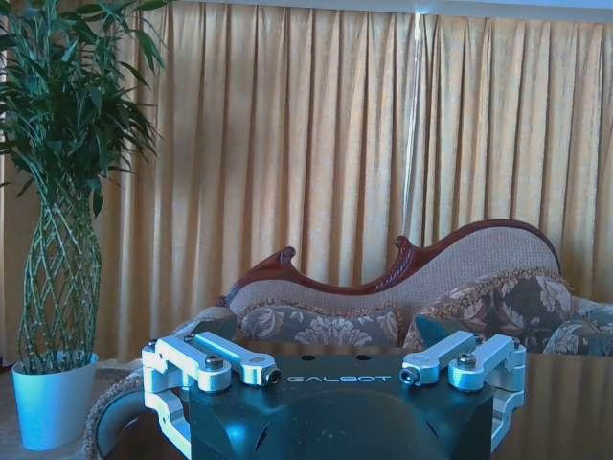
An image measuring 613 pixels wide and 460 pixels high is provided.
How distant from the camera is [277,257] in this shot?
1.825 metres

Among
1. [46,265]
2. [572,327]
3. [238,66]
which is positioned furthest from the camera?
[238,66]

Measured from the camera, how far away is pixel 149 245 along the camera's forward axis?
2.352 meters

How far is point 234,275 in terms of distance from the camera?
2389mm

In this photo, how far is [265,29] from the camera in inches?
91.16

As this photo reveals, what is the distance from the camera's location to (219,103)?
2.329 m

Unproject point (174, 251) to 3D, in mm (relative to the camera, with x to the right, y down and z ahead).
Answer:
(-836, 106, 2366)

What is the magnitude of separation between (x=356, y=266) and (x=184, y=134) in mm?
1354

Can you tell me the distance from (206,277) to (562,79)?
2.594 metres

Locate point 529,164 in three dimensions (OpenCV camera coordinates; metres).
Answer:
(1.412, -0.449, 2.395)

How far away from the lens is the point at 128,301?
7.651ft

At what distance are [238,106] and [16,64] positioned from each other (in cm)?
110.3

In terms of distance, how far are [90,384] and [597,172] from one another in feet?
10.294

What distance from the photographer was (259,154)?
7.718 ft

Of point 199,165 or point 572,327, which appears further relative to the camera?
point 199,165

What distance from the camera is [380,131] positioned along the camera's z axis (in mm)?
2336

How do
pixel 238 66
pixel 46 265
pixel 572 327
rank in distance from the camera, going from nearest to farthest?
pixel 572 327
pixel 46 265
pixel 238 66

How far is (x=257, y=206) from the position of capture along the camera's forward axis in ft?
7.776

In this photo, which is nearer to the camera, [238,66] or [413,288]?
[413,288]

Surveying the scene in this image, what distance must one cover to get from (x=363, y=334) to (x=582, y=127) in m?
2.059

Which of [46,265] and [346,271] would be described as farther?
[346,271]

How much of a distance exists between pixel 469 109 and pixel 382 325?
1581 millimetres

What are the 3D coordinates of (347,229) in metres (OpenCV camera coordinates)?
(0.245, -0.033, 2.368)
